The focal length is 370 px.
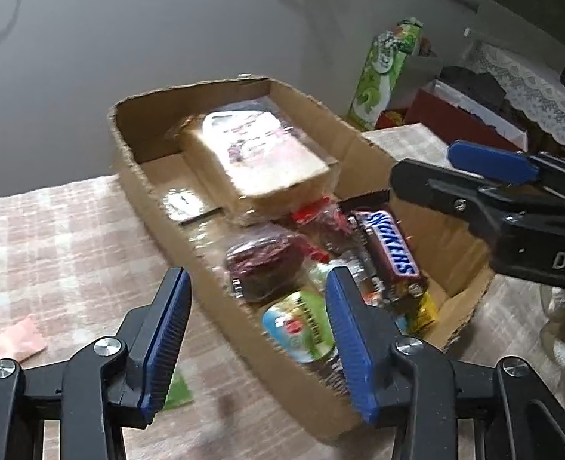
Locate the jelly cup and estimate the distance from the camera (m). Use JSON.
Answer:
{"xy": [298, 325], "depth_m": 0.188}

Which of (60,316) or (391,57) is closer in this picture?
(60,316)

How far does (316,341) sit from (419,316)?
81 millimetres

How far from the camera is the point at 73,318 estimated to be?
7.22 inches

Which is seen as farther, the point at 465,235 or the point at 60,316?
the point at 465,235

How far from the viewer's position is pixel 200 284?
0.191m

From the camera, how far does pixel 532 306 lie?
268 mm

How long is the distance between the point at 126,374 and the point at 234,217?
178mm

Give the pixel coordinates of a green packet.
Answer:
(178, 389)

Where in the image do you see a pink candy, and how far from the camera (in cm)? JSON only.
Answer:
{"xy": [8, 340], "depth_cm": 15.6}

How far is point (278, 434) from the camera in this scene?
0.563 ft

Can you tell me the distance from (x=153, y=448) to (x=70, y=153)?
0.622 meters

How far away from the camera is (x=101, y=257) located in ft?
0.714

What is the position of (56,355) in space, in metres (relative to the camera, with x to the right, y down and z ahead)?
(-0.121, 0.073, 0.165)

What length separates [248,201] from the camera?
236mm

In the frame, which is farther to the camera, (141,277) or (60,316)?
(141,277)

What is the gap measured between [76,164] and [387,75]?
2.409 feet

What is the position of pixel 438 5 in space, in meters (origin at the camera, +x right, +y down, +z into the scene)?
(0.456, -0.614, 0.828)

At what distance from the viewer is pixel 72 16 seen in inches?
17.21

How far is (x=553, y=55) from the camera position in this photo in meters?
1.349
